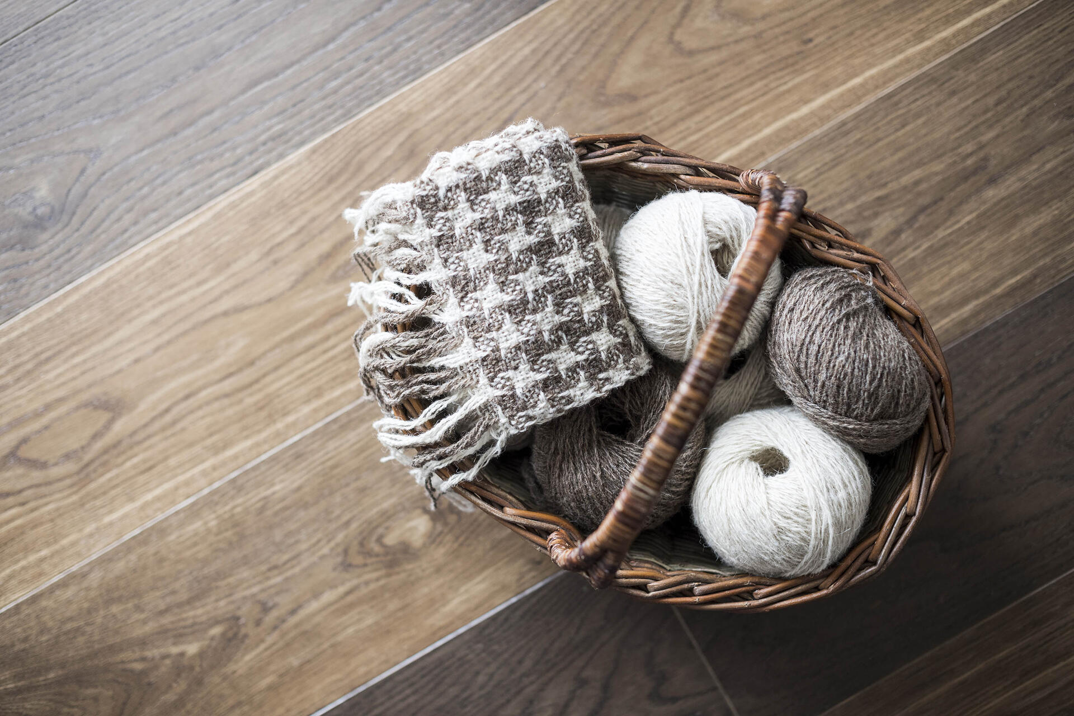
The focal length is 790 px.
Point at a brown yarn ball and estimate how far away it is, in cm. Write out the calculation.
Location: (846, 361)
Edge pixels: (790, 279), (901, 440)
Apparent span = sqrt((901 - 790)^2 + (440 - 279)^2) = 196 px
Real span ≈ 10.8 cm
Distance from the camera = focal length * real span / apparent span = 790 * 10.8 / 196 = 43.5 cm
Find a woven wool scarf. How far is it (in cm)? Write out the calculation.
Location: (485, 303)
Edge pixels: (447, 490), (524, 122)
Apparent span = sqrt((524 - 447)^2 + (490 - 122)^2) = 376 px
Real span ≈ 21.2 cm
Distance from the camera = focal length * real span / apparent span = 790 * 21.2 / 376 = 44.5 cm
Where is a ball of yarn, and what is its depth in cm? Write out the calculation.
Location: (778, 494)
Edge pixels: (699, 472), (865, 516)
Apparent span = sqrt((865 - 699)^2 + (516 - 472)^2) = 172 px
Real span ≈ 9.6 cm
Distance from the camera = focal length * real span / apparent span = 790 * 9.6 / 172 = 44.1 cm
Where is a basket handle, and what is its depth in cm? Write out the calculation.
Location: (689, 389)
Edge pixels: (590, 582), (792, 189)
Apparent span = sqrt((792 - 590)^2 + (582 - 189)^2) = 442 px
Real span ≈ 20.6 cm
Distance from the camera = focal length * real span / apparent span = 790 * 20.6 / 442 = 36.8 cm
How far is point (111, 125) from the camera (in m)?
0.61
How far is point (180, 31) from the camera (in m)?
0.61
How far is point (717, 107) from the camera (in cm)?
58.6
